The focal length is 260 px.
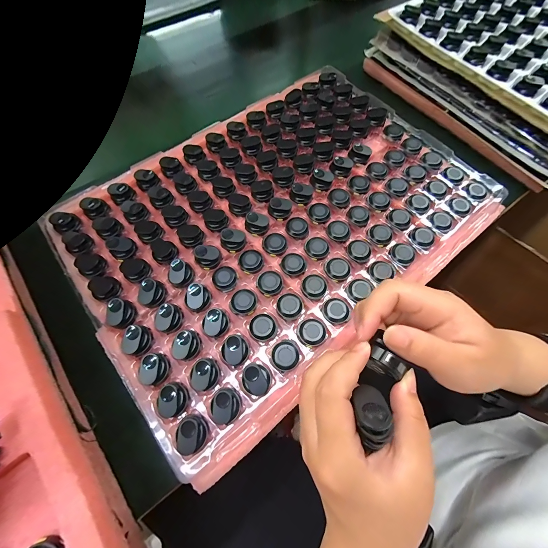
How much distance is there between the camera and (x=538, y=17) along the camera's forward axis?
41.6cm

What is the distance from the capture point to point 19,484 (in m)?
0.182

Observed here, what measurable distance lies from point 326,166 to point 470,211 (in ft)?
0.648

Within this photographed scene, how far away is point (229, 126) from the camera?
382mm

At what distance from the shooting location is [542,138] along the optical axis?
1.140 feet

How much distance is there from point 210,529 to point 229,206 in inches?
19.64

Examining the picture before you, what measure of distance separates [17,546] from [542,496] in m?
0.353

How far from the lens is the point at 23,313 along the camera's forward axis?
23.1 centimetres

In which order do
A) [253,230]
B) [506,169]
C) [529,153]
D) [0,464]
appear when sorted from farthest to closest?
[506,169], [529,153], [253,230], [0,464]

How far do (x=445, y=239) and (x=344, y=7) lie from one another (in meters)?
0.738

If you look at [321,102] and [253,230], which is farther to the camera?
[321,102]

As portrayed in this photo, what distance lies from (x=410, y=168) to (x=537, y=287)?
0.357 m

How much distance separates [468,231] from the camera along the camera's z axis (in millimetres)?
331

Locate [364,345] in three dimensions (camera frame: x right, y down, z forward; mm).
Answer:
(60, 47, 172)

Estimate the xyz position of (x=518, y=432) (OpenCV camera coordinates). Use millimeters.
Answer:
(299, 194, 317)

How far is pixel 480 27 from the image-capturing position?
0.398 meters

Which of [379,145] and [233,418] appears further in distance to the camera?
[379,145]

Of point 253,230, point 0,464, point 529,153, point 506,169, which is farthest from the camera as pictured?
point 506,169

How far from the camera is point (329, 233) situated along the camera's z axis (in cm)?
32.9

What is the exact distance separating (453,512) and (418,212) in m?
0.324

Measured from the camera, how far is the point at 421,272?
1.018 feet

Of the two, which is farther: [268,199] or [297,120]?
[297,120]

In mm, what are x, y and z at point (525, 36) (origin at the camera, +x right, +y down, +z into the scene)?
(388, -366, 399)
